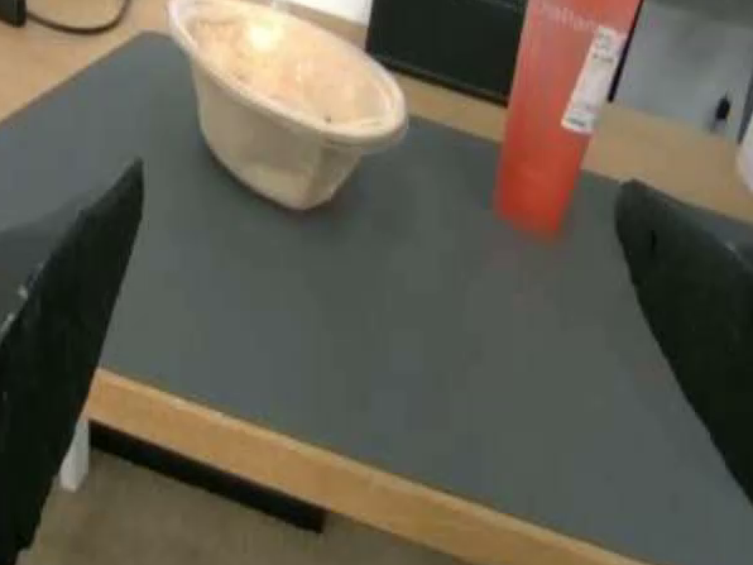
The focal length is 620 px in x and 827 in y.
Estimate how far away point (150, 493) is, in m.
1.21
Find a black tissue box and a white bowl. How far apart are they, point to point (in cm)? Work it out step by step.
Black tissue box: at (446, 30), depth ~ 70.3 cm
White bowl: at (274, 132), depth ~ 37.8 cm
Offset in the image plane ~ 20.2 cm
Depth offset = 70.3 - 37.8 = 32.5 cm
Straight-line distance = sqrt(offset in the image plane**2 + depth offset**2) = sqrt(20.2**2 + 32.5**2) = 38.3 cm
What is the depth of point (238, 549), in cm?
115.7
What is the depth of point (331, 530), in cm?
123.4
